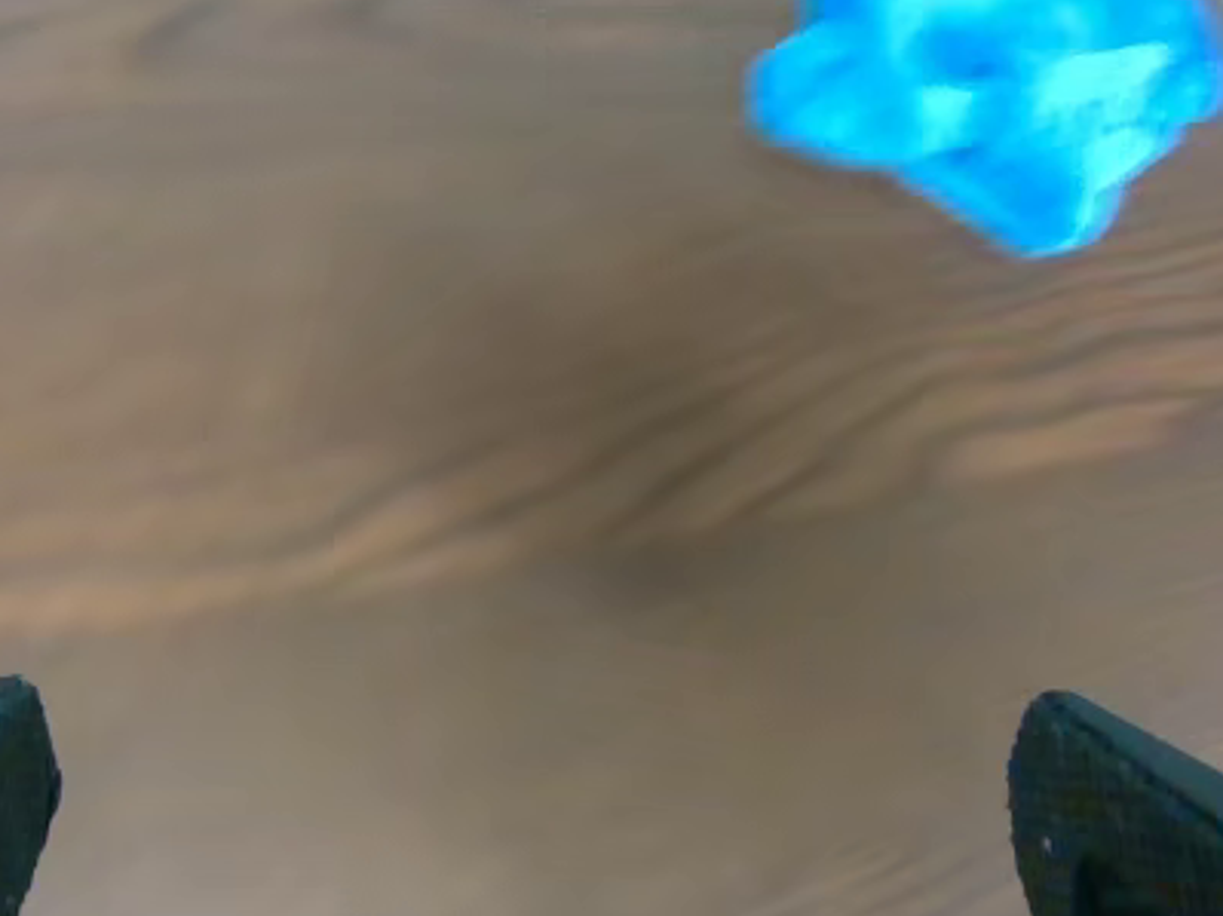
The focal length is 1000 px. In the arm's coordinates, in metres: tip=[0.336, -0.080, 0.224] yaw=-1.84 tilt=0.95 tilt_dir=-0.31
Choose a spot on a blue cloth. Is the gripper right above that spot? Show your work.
Blue cloth: pixel (1003, 65)
Spot straight below the gripper: (475, 897)
Offset right in the image ≈ 0.204 m
Offset up in the image ≈ 0.304 m
Image right, in the arm's axes = (cos(yaw), sin(yaw)) = (cos(-1.84), sin(-1.84)) = (-0.266, -0.964)
Image up, in the arm's axes = (-sin(yaw), cos(yaw)) = (0.964, -0.266)
Move = offset right * image right + offset up * image up = 0.204 * (-0.266, -0.964) + 0.304 * (0.964, -0.266) = (0.239, -0.278) m
New position = tip + move = (0.336, -0.080) + (0.239, -0.278) = (0.575, -0.358) m
Distance to move = sqrt(0.239^2 + (-0.278)^2) = 0.367 m
Lined up (within 0.02 m)? 0.367 >= 0.02, so no
